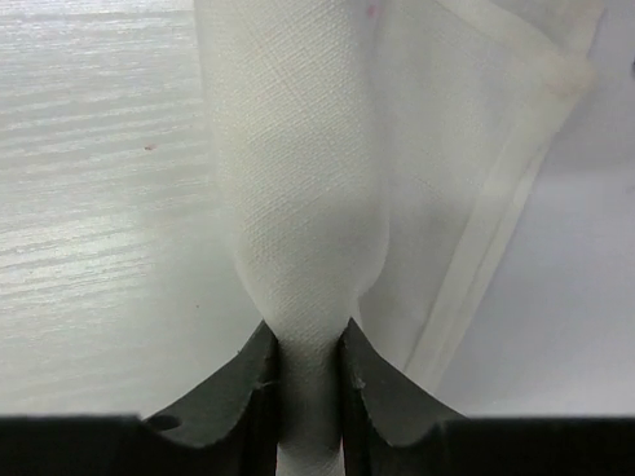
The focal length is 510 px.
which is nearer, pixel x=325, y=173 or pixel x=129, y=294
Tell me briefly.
Going with pixel x=325, y=173.
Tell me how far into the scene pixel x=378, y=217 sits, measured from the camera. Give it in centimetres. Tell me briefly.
12.9 cm from the camera.
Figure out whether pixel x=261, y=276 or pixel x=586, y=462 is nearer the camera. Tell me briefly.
I'd say pixel x=586, y=462.
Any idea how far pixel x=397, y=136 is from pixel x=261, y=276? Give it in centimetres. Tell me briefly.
About 6.2 cm apart.
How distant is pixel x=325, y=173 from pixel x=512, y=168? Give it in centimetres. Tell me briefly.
Approximately 7.4 cm.
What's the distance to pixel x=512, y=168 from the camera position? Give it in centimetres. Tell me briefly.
Depth: 16.2 cm.
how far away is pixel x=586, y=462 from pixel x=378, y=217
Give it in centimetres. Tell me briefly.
Estimated: 9.9 cm.
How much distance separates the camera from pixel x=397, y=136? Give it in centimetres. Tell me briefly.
That's 15.3 cm.
